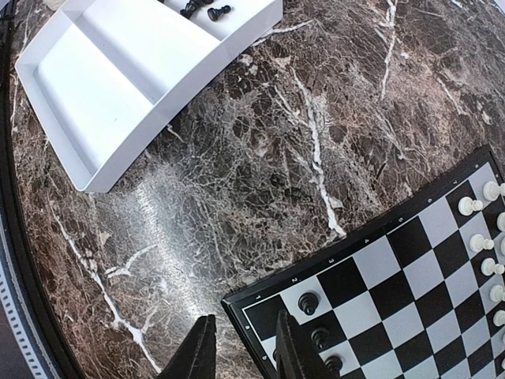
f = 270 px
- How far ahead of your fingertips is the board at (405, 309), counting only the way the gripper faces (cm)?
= 5.9
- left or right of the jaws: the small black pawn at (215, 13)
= left
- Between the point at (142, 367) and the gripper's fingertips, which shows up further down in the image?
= the point at (142, 367)
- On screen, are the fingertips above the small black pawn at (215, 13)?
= no
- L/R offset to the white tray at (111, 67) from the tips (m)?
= 0.154 left
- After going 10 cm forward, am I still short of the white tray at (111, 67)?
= yes
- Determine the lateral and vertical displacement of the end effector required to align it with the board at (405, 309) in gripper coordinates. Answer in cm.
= 13.1 right, 7.8 down
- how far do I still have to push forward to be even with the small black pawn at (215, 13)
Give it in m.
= 0.230
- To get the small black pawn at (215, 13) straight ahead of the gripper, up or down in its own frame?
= up
